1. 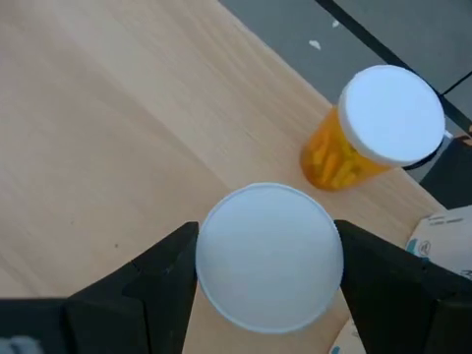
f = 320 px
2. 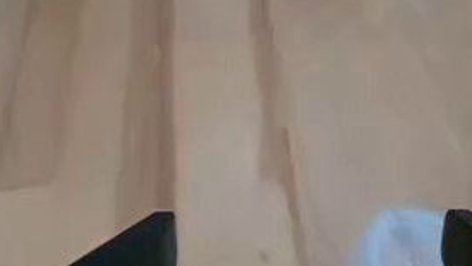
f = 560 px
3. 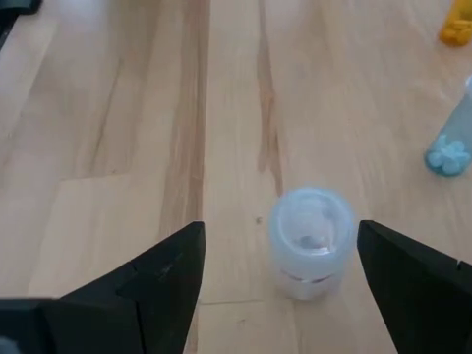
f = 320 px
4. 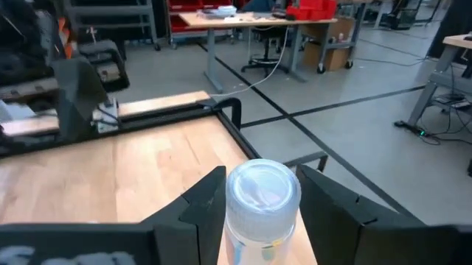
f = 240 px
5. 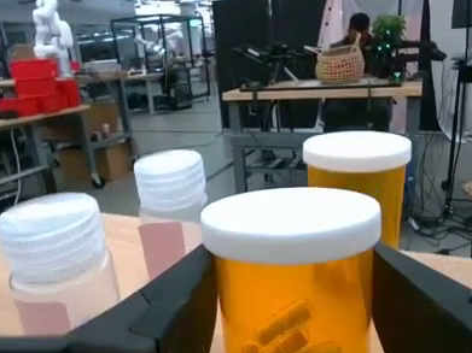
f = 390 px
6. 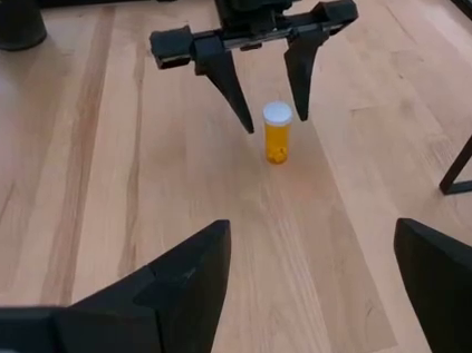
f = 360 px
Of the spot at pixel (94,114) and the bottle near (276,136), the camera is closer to the bottle near (276,136).
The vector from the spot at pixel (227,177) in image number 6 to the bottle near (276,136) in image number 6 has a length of 2.5in.
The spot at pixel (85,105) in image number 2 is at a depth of 9.7in.
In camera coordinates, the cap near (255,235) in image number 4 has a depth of 3.8in.
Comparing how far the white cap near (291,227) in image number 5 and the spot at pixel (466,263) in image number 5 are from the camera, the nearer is the white cap near (291,227) in image number 5.
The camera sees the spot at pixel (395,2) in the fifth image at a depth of 154.1in.
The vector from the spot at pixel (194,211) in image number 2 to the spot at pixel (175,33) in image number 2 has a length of 3.7in.
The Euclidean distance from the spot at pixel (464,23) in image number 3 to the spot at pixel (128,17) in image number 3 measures 10.5in.
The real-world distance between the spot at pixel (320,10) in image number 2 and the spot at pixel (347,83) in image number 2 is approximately 1.8in.
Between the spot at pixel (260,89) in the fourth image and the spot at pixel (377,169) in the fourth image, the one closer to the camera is the spot at pixel (377,169) in the fourth image.
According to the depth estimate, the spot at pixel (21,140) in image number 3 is 9.0in from the camera.
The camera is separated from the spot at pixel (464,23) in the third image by 8.3in.
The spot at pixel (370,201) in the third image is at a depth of 6.8in.
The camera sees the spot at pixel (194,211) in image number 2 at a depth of 8.5in.
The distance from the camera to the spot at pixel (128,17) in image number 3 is 11.3in.
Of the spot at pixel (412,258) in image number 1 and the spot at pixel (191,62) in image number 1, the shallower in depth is the spot at pixel (412,258) in image number 1.
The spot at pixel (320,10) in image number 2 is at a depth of 10.8in.
